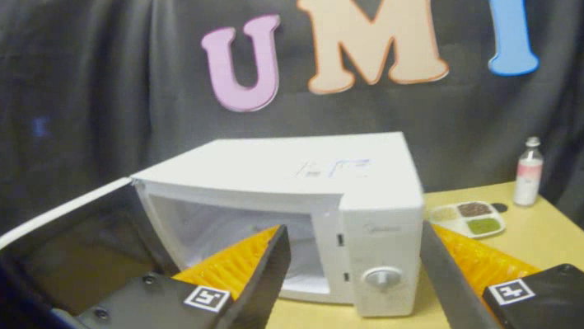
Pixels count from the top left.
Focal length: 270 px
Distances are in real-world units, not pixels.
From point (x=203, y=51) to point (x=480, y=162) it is 0.925 metres.
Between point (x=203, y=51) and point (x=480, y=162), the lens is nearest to point (x=480, y=162).
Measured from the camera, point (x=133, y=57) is 0.814 metres away.
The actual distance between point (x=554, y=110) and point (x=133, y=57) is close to 1.436 metres.
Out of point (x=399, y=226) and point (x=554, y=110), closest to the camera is point (x=399, y=226).
